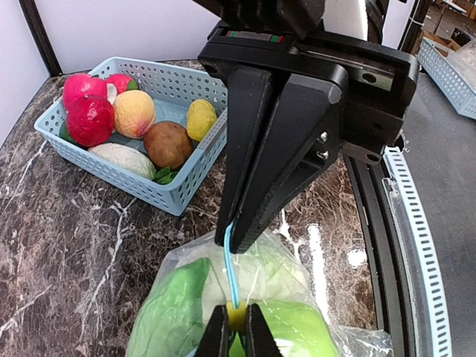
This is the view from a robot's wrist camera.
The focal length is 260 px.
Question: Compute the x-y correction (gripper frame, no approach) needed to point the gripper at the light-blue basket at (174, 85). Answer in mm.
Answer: Shift 105 millimetres left and 67 millimetres up.

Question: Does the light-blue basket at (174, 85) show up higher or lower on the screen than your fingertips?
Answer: The light-blue basket at (174, 85) is higher in the photo.

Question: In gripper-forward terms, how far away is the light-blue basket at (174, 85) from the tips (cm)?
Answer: Close to 38.5 centimetres.

